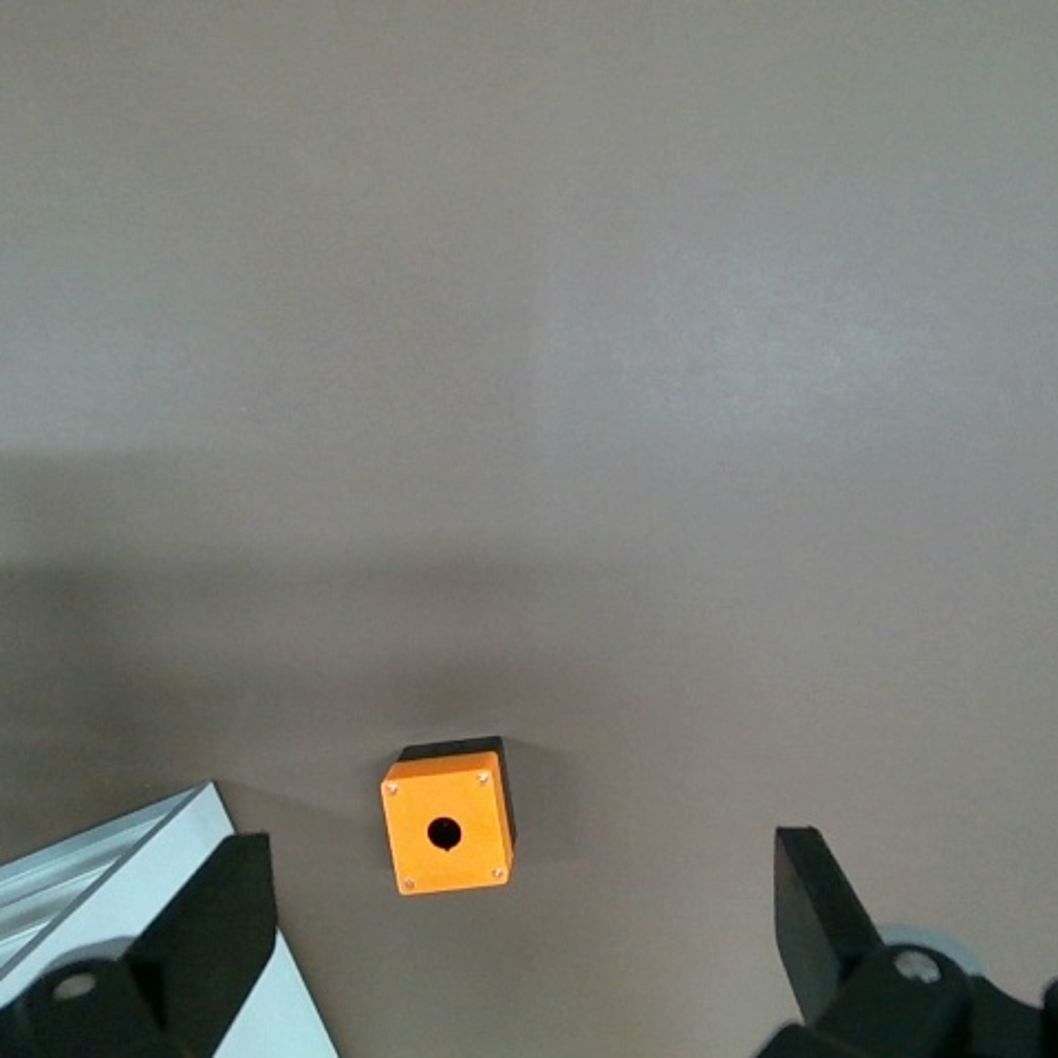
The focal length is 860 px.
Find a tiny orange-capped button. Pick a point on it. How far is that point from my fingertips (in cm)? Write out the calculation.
Where the fingertips would meet: at (524, 843), depth: about 16.4 cm
Tiny orange-capped button: at (446, 792), depth: about 54.4 cm
Forward = object depth - fingertip depth = 54.4 - 16.4 = 38.0 cm
Right of the fingertips: about -7.5 cm
Down from the fingertips: about 10.6 cm
Straight-line distance = sqrt(forward^2 + right^2 + down^2) = sqrt(38.0^2 + (-7.5)^2 + 10.6^2) = 40.2 cm
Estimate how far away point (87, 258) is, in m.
0.575
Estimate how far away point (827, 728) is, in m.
0.594
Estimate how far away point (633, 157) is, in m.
0.555
